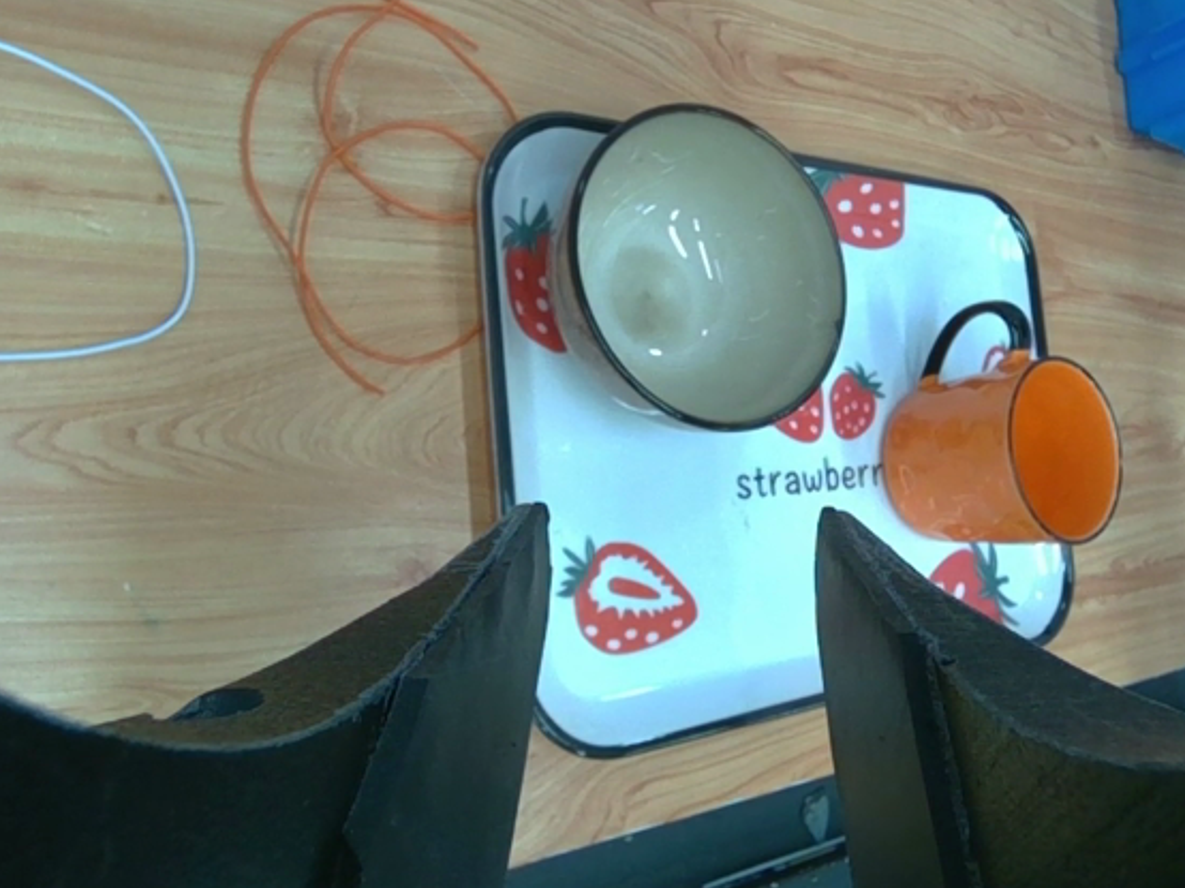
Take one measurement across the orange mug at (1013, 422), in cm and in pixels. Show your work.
Physical size: about 11.2 cm
Edges: (888, 422), (1115, 422)
Apparent size = 1115 - 888 = 227 px
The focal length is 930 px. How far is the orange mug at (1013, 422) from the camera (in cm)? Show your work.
Depth = focal length * physical size / apparent size = 930 * 11.2 / 227 = 45.9 cm
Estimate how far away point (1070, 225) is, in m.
0.619
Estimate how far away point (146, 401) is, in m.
0.306
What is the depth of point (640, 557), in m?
0.399
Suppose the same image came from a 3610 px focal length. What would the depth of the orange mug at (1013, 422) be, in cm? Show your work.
Depth = focal length * physical size / apparent size = 3610 * 11.2 / 227 = 178.1 cm
